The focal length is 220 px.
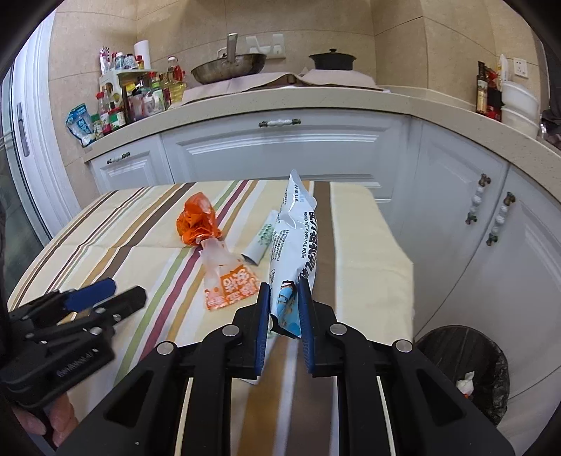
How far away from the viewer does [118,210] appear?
0.390 metres

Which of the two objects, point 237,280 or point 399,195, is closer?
point 237,280

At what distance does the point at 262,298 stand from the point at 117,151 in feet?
2.685

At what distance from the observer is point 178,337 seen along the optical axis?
16.3cm

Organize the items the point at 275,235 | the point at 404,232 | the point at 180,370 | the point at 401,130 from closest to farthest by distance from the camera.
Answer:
the point at 180,370, the point at 275,235, the point at 401,130, the point at 404,232

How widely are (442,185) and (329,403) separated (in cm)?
56.4

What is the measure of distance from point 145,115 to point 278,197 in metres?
0.711

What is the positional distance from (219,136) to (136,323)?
56.9 centimetres

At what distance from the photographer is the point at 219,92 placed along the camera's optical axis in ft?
1.948

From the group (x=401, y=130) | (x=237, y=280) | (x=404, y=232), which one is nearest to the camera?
(x=237, y=280)

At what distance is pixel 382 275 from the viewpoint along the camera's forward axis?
20.4 centimetres

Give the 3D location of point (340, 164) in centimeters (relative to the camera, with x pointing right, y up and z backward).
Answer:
(18.2, 22.6, -63.9)

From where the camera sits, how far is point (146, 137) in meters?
0.551

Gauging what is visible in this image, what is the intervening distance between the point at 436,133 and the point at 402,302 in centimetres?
50.9

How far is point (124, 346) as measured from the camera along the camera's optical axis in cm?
14.9

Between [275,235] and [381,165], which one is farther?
[381,165]

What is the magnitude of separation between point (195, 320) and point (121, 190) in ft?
1.797

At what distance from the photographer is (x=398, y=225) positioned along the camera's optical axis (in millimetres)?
741

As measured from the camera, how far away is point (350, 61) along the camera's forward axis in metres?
0.617

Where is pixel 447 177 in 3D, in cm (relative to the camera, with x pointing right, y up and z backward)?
(41.7, 14.9, -41.5)

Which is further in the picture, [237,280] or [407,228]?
[407,228]

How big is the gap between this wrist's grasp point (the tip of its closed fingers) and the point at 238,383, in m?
0.082

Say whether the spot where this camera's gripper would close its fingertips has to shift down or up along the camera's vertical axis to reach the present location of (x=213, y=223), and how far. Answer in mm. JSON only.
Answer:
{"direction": "up", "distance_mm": 51}

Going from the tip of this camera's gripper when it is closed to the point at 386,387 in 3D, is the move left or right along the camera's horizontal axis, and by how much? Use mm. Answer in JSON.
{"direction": "right", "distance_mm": 37}

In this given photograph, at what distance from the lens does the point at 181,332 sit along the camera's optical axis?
6.60 inches

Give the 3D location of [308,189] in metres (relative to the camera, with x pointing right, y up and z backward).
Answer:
(0.044, 0.080, -0.368)

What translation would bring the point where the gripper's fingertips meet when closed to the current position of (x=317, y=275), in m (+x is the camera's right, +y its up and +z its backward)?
(0.033, -0.003, -0.085)
